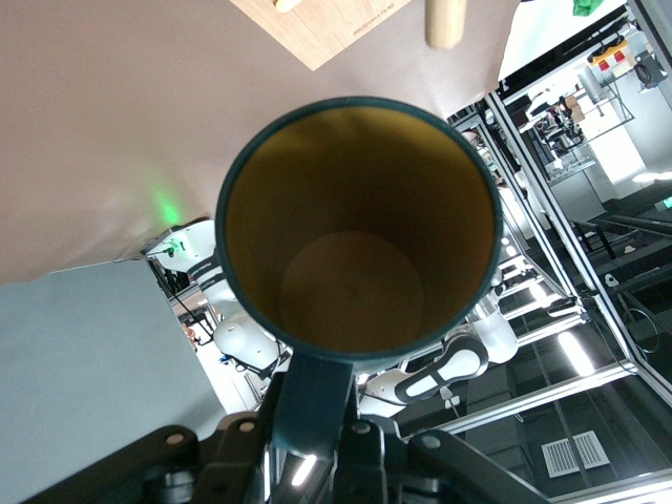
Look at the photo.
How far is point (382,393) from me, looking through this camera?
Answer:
116.8 cm
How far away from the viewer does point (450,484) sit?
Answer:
9.6 cm
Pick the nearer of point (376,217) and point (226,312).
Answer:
point (376,217)
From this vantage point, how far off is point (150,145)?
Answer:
64.5 cm
